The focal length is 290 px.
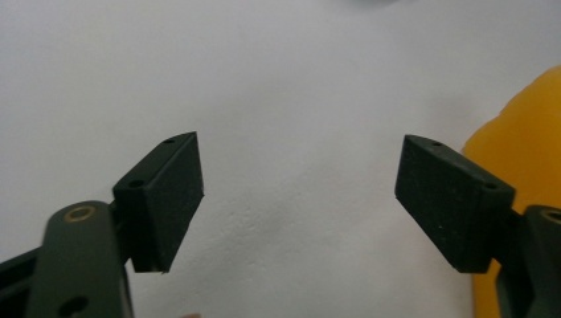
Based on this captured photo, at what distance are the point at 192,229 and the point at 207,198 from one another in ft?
0.060

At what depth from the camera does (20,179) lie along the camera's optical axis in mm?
157

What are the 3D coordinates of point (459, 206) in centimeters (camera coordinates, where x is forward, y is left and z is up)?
(7.6, -4.9, -1.3)

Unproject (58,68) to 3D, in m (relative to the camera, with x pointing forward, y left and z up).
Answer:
(0.196, 0.152, 0.062)

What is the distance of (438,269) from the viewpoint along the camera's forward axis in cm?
14.1

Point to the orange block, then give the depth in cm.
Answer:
[521,164], 11.9 cm

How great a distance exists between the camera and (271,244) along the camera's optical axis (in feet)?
0.473

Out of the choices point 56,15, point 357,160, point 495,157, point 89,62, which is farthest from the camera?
point 56,15

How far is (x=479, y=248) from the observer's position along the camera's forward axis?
0.075m

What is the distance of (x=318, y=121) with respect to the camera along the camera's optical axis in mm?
181

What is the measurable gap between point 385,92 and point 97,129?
0.186m

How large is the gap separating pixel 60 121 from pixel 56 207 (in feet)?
0.191

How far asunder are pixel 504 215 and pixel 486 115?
143 millimetres

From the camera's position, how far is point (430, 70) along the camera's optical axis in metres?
0.201

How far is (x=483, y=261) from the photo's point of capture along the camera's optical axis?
0.076 m

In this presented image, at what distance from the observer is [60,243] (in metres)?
0.060

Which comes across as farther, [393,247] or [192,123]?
[192,123]

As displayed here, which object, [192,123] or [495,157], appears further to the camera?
[192,123]
